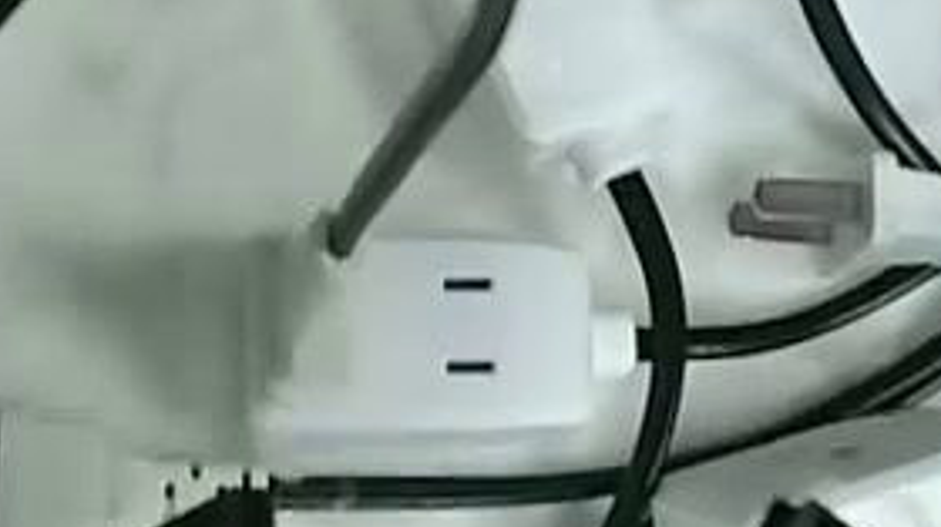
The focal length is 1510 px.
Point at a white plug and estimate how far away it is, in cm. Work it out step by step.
Pixel: (895, 219)
Edge pixels: (910, 262), (928, 173)
Span in the image = sqrt((928 - 910)**2 + (262 - 173)**2) = 91 px
Actual span ~ 1.3 cm
Distance = focal length * actual span / span in the image = 1510 * 1.3 / 91 = 21.6 cm
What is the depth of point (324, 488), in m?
0.21
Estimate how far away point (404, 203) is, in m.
0.23
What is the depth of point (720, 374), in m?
0.23
